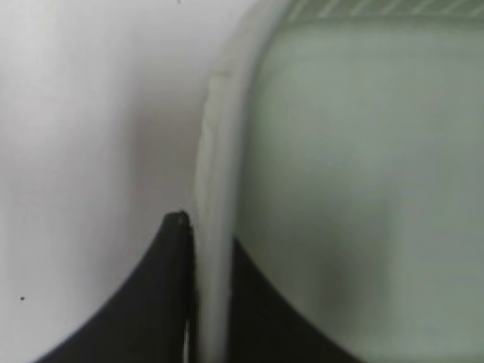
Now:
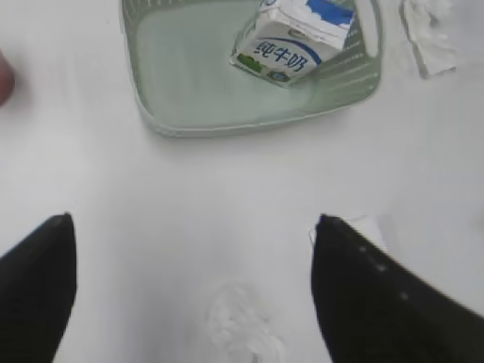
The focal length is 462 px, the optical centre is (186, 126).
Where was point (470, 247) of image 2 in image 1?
out of view
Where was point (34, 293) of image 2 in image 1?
on the gripper
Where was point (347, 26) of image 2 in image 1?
out of view
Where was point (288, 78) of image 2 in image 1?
out of view
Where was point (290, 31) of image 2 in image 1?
out of view
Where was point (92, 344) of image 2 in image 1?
out of view
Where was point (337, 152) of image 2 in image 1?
out of view
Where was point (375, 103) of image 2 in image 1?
out of view
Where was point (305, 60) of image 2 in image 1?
out of view
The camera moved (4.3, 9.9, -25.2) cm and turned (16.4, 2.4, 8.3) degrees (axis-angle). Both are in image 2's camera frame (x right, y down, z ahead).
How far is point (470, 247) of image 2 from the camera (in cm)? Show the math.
Same point in image 1: out of view, so can't triangulate
Depth ≈ 46.0 cm
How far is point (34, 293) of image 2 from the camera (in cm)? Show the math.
Same point in image 1: it moves with the camera, so can't triangulate
Depth ≈ 9.1 cm
